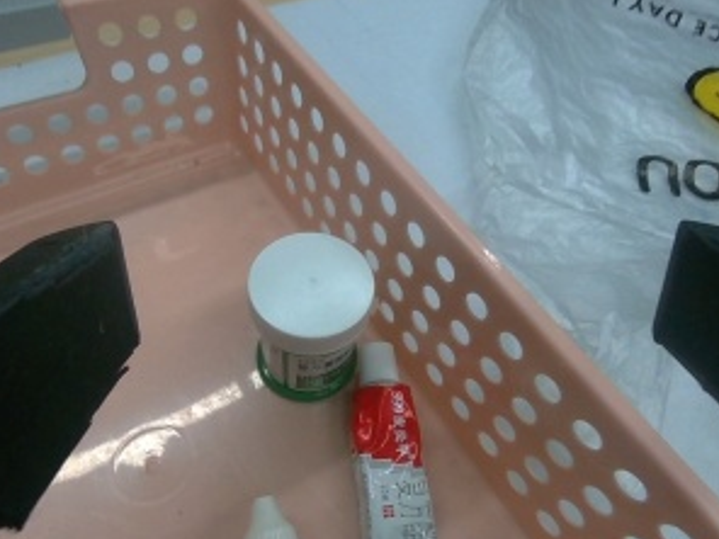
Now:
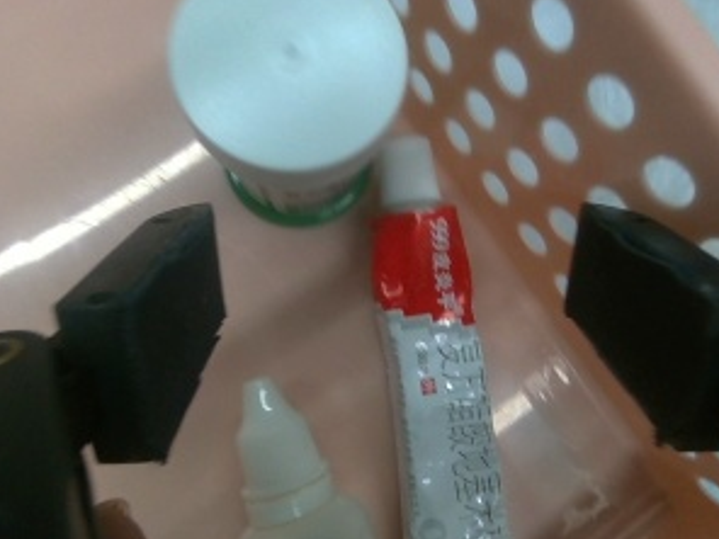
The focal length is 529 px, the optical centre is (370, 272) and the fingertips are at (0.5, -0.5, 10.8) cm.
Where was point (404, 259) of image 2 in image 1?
[373, 417]
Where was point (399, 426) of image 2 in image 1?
out of view
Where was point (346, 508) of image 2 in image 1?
out of view
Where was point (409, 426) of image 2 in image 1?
out of view
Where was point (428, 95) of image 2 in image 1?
[391, 317]
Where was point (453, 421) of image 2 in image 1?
out of view
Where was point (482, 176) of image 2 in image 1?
[425, 367]
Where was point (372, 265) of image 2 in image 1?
[352, 427]
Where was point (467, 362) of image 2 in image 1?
[417, 495]
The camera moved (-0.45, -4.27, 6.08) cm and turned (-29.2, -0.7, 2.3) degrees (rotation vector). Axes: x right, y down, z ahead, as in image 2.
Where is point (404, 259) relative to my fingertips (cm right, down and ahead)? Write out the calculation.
Match in image 1: (373, 417)
Lens distortion: small
Without the rotation = (373, 417) rotated by (29.2, 0.7, -2.3) degrees = (380, 141)
Parallax in y = 141 − 259 = -118 px
Pixels from centre = 141 − 272 = -131 px
Depth = (focal length × move down − pixels from centre × move ahead) / parallax = (529 × (-4.27) − (-131) × 6.08) / (-118) = (-2258.83 − (-796.48)) / (-118) = -1462.35 / (-118) = 12.4 cm
Right of the camera = (x − centre x) × depth / focal length = (404 − 370) × 12.4 / 529 = 0.8 cm
Down from the camera = (y − centre y) × depth / focal length = (259 − 272) × 12.4 / 529 = -0.3 cm
From the fingertips = (right, down, depth) − fingertips = (0.8, -0.3, 12.4) − (0.5, -0.5, 10.8) = (0.3, 0.2, 1.6) cm
Between the fingers? no
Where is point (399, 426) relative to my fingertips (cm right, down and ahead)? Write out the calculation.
Match in image 1: out of view, so can't triangulate
Depth ≈ 13.0 cm
Right of the camera = (x − centre x) × depth / focal length = (399 − 370) × 13.0 / 529 = 0.7 cm
Down from the camera = (y − centre y) × depth / focal length = (426 − 272) × 13.0 / 529 = 3.8 cm
From the fingertips = (right, down, depth) − fingertips = (0.7, 3.8, 13.0) − (0.5, -0.5, 10.8) = (0.2, 4.3, 2.2) cm
Between the fingers? no
